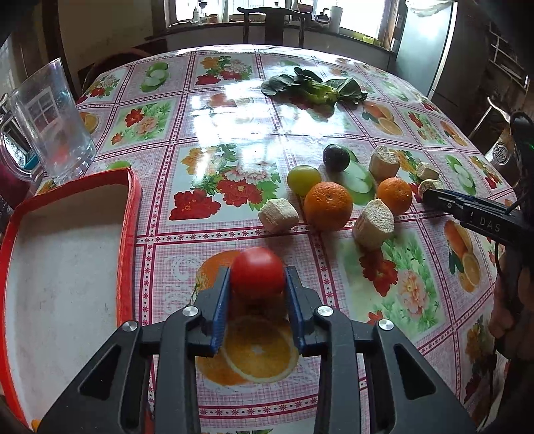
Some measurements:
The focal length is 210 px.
depth at the red-rimmed white tray (millimeters): 132
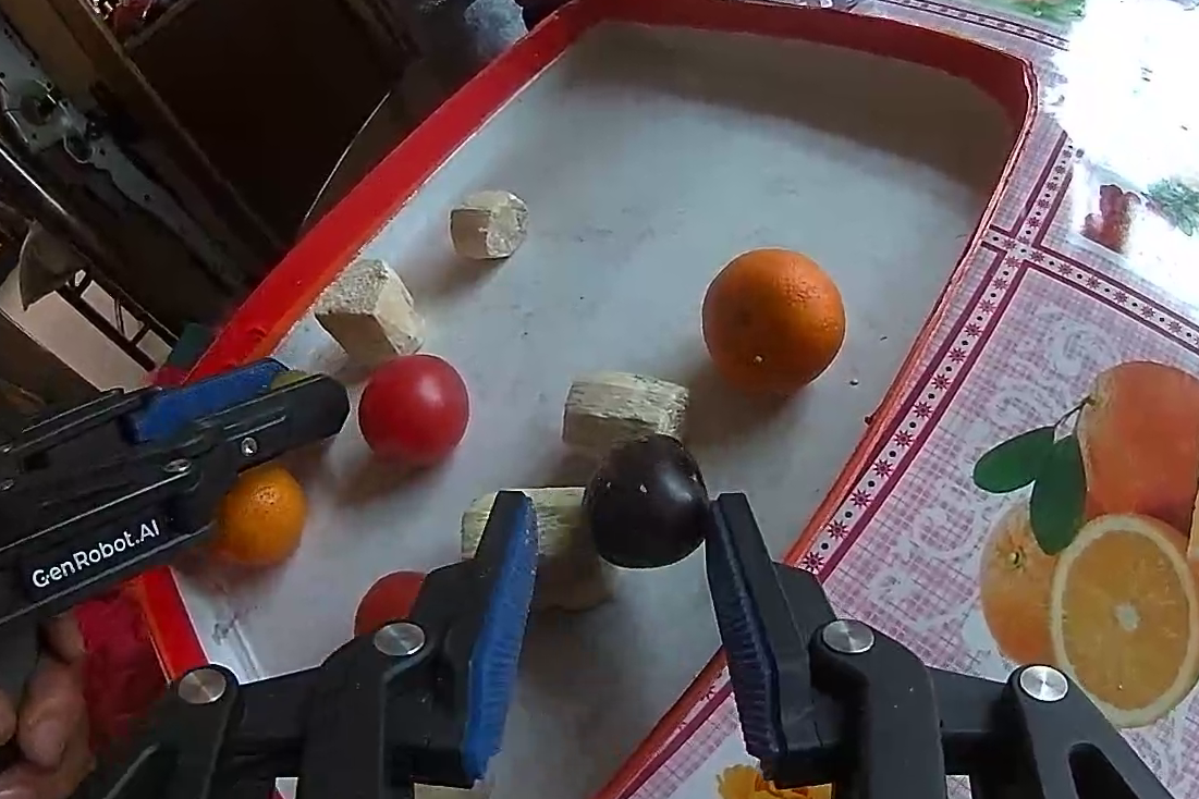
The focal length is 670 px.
depth at the orange at <770, 314> (millimeters): 150
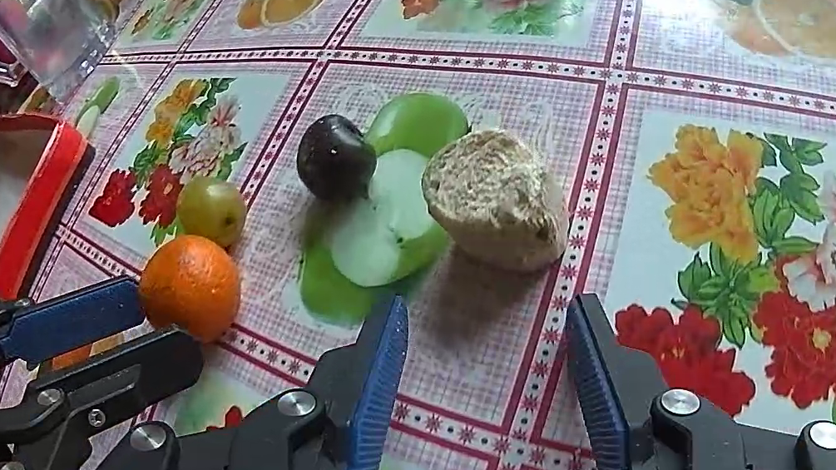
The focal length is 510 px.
depth at the orange at <189, 279> (millimeters): 133
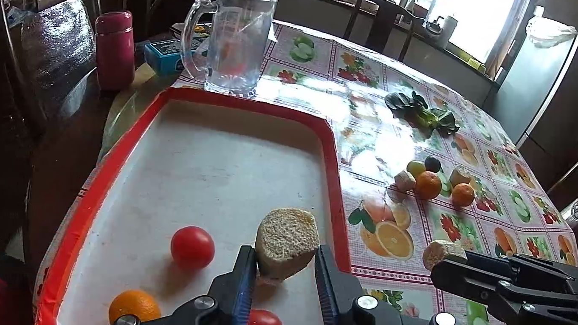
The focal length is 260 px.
depth at the beige cut chunk at <286, 243> (millimeters): 108
